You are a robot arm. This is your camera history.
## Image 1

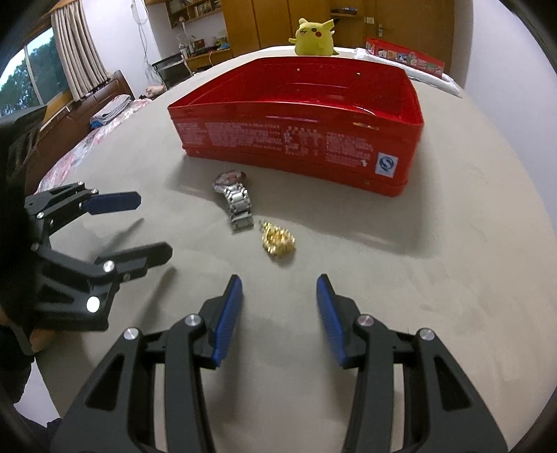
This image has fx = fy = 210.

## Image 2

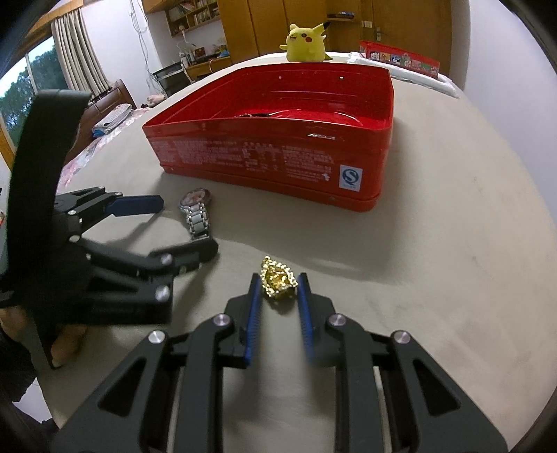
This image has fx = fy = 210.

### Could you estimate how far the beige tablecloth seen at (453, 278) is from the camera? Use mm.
Estimated at 107 mm.

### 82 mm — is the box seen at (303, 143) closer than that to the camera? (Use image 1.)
No.

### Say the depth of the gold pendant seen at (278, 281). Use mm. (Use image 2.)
122 mm from the camera.

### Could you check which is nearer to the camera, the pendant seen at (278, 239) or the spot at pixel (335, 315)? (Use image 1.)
Looks like the spot at pixel (335, 315).

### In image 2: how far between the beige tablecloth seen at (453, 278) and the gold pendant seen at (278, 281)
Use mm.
That's roughly 120 mm.

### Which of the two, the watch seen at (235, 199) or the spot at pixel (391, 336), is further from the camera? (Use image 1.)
The watch seen at (235, 199) is deeper.

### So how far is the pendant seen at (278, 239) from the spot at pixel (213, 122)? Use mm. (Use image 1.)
It comes to 128 mm.

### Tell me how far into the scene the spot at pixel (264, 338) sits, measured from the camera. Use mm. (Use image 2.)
Around 109 mm.

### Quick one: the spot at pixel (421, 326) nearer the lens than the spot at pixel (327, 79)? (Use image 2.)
Yes.

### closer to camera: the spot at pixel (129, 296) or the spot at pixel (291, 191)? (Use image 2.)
That would be the spot at pixel (129, 296).

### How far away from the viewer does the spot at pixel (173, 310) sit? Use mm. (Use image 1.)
124 mm from the camera.

